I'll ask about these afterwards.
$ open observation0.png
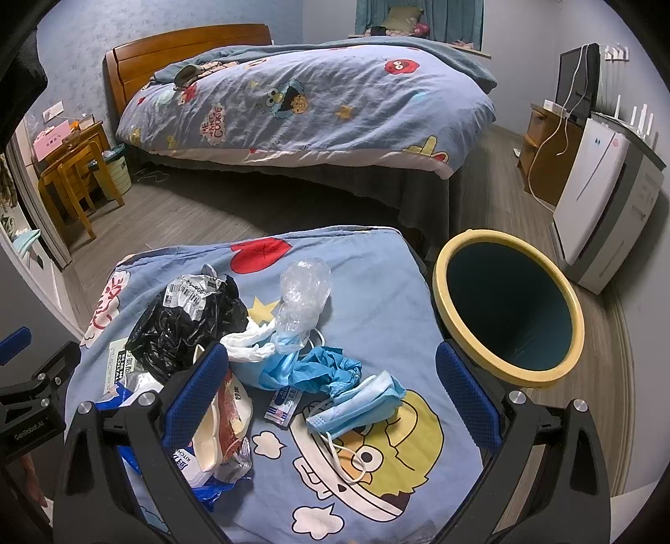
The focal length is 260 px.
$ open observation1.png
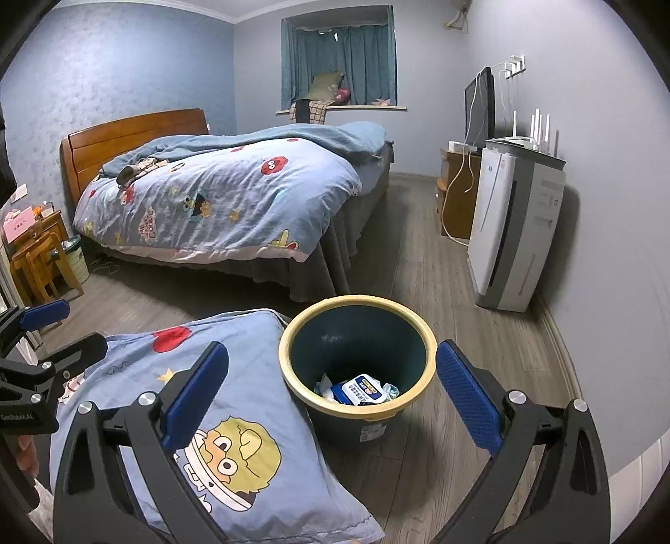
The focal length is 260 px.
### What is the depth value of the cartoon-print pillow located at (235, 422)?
31cm.

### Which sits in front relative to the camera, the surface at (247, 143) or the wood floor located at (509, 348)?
The wood floor located at (509, 348).

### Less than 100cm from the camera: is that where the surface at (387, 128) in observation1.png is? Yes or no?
No.

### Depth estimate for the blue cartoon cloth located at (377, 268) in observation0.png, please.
34cm.

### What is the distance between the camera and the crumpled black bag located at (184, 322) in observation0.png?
22cm.

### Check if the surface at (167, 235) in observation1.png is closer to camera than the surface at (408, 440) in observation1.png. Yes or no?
No.

